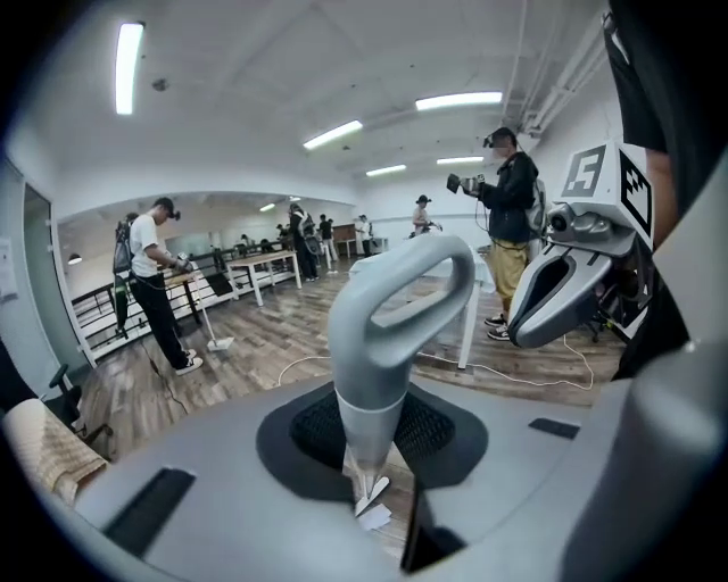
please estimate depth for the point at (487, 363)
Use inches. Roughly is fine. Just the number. 44
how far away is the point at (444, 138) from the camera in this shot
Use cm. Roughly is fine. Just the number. 342
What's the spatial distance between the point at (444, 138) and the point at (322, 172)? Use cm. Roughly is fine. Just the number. 356
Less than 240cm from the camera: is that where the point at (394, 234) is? no
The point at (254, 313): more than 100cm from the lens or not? yes
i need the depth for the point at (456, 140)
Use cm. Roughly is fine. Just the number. 343
